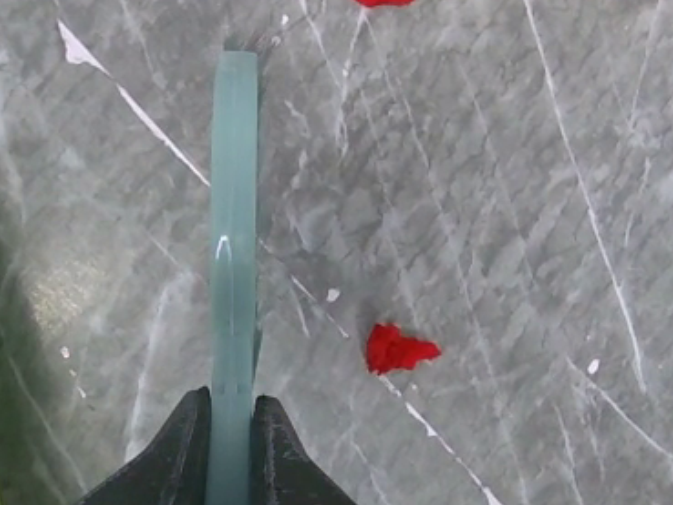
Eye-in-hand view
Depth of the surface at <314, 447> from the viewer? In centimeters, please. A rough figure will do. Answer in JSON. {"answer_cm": 34}
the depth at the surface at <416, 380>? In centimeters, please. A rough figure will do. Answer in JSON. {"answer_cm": 35}
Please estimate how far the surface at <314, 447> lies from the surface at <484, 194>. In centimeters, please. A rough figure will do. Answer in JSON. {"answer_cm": 15}
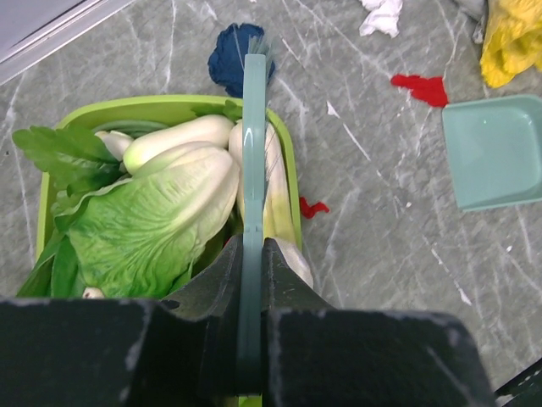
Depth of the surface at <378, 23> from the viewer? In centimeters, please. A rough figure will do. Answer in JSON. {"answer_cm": 44}
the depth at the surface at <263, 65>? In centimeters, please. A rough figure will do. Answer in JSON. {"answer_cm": 15}
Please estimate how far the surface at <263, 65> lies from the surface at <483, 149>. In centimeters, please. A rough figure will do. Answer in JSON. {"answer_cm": 41}
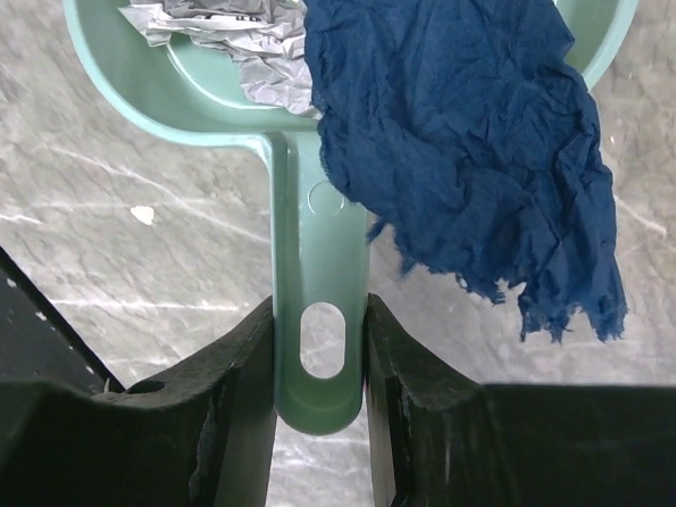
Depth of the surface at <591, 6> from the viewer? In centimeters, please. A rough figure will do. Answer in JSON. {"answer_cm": 12}
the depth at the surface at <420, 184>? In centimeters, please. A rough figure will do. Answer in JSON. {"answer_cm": 10}
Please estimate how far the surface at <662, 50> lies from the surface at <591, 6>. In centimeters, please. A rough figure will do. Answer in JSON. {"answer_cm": 4}
